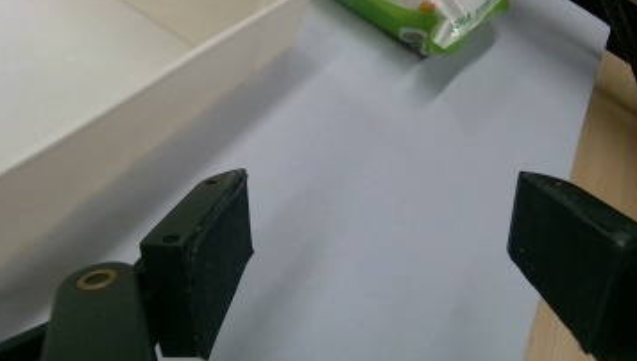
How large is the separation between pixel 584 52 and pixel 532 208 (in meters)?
0.35

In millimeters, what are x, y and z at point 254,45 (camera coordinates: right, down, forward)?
(-30, -64, 187)

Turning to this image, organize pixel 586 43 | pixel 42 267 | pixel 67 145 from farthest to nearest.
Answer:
pixel 586 43
pixel 42 267
pixel 67 145

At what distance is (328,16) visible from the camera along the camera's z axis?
0.893ft

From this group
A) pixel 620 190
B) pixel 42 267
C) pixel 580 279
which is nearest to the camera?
pixel 580 279

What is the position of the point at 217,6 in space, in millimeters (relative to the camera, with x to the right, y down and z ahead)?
(-50, -87, 198)

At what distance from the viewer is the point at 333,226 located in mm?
181

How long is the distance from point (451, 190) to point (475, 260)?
0.136 ft

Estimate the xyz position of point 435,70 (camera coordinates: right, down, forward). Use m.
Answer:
(0.083, -0.078, 0.271)

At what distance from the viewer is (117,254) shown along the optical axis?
14.8 centimetres

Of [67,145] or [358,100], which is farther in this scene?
[358,100]

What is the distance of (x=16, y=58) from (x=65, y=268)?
11.0 centimetres

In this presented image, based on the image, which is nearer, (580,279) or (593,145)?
(580,279)

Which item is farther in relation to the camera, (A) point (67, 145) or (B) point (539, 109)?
(B) point (539, 109)

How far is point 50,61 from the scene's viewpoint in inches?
7.50

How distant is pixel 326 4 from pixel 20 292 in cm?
24.3

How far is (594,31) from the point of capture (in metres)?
0.39

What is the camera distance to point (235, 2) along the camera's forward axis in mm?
192

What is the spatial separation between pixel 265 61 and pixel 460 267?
15.1cm

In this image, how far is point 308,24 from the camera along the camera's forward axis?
0.26 metres

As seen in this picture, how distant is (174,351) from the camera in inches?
2.93

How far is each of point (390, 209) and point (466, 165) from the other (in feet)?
0.21

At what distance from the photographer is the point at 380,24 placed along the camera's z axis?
0.27 metres
